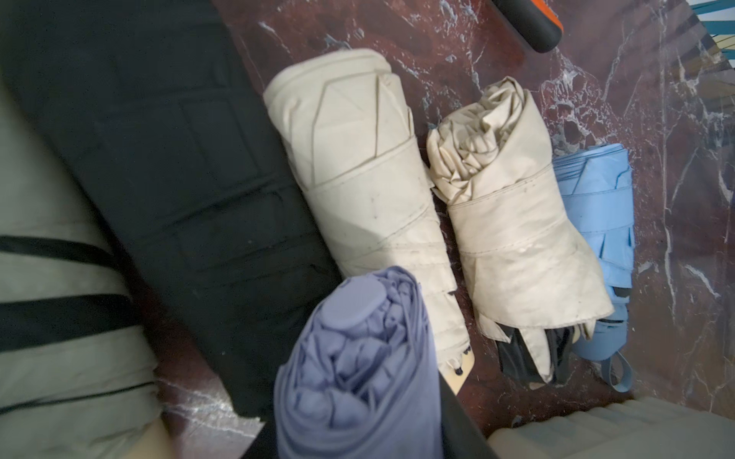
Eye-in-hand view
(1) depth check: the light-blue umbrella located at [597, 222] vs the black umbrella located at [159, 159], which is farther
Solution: the light-blue umbrella
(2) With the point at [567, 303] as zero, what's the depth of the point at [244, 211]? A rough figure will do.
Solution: roughly -0.05 m
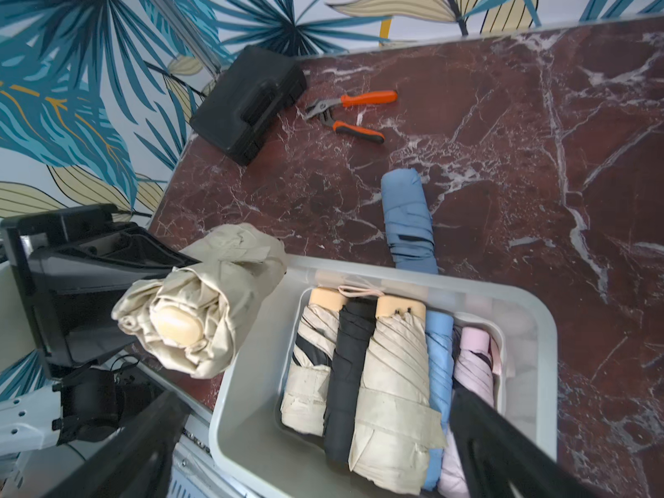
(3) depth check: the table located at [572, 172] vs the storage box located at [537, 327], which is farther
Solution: the table
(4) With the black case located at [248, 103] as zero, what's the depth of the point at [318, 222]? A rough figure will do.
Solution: roughly -0.08 m
